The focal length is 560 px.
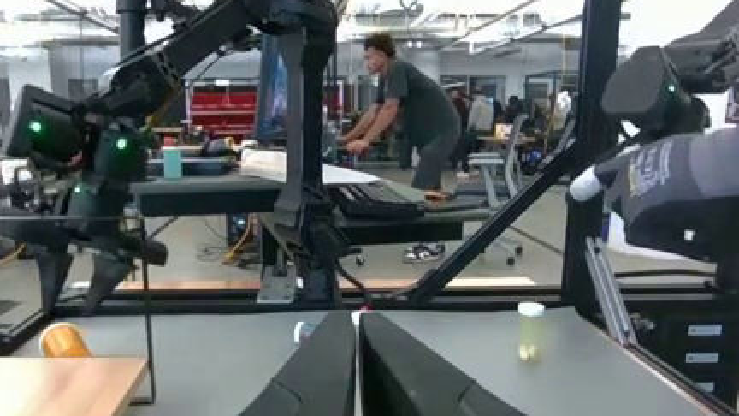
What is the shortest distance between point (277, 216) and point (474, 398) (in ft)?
2.30

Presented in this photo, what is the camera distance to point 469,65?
4.27 metres

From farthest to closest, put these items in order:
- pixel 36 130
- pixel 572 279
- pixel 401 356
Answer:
pixel 572 279, pixel 36 130, pixel 401 356

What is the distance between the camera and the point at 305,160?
71.1 centimetres

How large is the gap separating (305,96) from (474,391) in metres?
0.65

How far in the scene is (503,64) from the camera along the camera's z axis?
13.945ft

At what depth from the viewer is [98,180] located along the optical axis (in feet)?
1.80

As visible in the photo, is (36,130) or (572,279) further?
(572,279)

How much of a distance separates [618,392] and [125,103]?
0.60 m

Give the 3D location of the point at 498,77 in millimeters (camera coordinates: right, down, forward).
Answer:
(937, -954, 4279)

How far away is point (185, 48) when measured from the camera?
586mm

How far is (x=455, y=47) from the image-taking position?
4.23m

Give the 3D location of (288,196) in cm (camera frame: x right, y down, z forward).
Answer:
(-11.0, -1.6, 73.7)

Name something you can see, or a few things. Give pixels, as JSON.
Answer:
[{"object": "person", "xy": [413, 113]}]

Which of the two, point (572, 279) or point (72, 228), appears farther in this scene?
point (572, 279)

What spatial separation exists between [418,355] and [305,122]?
63.5cm

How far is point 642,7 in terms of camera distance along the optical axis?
3.10 metres

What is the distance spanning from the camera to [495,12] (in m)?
4.16
